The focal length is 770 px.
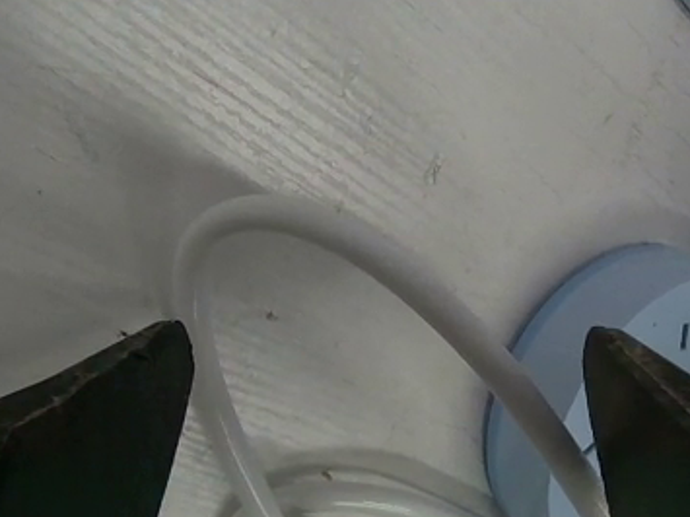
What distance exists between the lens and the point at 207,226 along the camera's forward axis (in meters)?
0.167

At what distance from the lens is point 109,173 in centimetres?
15.7

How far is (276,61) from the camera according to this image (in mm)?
164

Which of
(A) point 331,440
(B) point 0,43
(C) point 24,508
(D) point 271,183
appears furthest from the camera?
(A) point 331,440

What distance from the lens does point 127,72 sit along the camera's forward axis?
15.3 centimetres

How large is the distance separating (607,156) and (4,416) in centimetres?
16.7

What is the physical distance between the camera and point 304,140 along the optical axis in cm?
17.1

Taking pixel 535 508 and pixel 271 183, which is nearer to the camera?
pixel 271 183

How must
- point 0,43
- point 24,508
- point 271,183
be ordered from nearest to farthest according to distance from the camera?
point 24,508, point 0,43, point 271,183

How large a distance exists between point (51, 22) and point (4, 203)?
35mm

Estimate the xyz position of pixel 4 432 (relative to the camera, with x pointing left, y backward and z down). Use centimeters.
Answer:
(4.0, -9.4, 2.1)

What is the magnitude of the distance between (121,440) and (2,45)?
0.076 meters

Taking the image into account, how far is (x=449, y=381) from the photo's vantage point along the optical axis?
206 millimetres

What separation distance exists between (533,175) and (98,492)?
13.5 cm

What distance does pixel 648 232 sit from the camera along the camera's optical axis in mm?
223

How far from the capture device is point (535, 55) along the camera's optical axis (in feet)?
0.625

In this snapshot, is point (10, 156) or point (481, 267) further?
point (481, 267)

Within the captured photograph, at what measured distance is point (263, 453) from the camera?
0.188m

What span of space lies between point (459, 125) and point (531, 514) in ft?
0.352

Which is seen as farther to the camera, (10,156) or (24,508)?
(10,156)

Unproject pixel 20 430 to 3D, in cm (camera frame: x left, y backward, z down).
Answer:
(3.9, -9.5, 2.1)

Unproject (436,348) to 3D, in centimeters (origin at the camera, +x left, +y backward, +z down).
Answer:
(-2.4, -20.1, 2.4)
